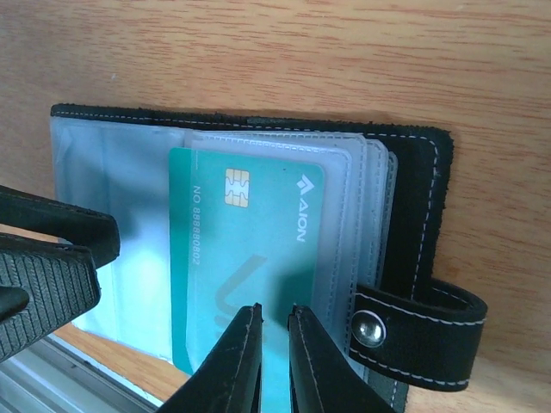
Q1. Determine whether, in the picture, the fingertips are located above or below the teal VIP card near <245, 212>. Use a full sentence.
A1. The fingertips appear below the teal VIP card near <245, 212> in the picture.

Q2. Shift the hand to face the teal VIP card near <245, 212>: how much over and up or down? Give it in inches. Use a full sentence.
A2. To center the teal VIP card near <245, 212> on the tool axis, the gripper moves 0.4 inches to the left and 1.0 inches up.

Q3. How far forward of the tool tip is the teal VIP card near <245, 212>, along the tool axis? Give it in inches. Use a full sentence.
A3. Along the tool axis, the teal VIP card near <245, 212> sits beyond the tool tip by 0.7 inches.

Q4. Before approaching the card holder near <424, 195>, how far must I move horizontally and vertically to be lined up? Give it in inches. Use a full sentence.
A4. The in-plane displacement between the gripper axis and the card holder near <424, 195> amounts to 1.5 inches to the right and 1.4 inches up.

